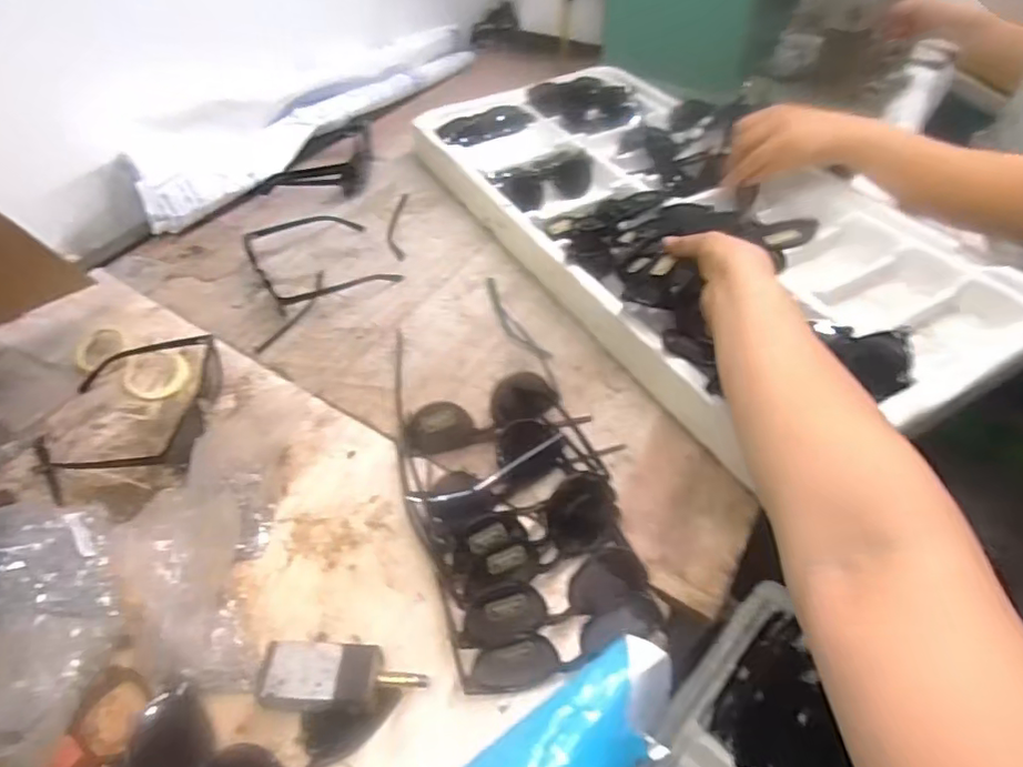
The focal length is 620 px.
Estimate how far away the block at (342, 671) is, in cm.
40.5
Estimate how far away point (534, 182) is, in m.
0.799
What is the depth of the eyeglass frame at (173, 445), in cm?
57.2
